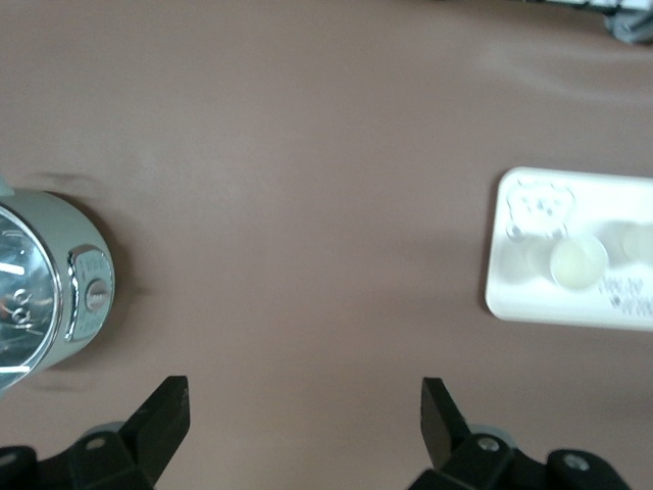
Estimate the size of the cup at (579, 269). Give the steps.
True size ~ 7.3 cm
Opposite edges: (579, 236), (579, 289)
Size in pixels = 289 - 236 = 53 px
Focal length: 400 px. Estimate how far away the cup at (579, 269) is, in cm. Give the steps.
Distance from the camera = focal length * true size / size in pixels = 400 * 7.3 / 53 = 55.1 cm
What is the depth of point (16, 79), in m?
0.551
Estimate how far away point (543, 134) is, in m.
0.577
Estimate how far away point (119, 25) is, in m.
0.547
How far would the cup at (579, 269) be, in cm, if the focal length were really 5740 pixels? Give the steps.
Distance from the camera = focal length * true size / size in pixels = 5740 * 7.3 / 53 = 790.6 cm
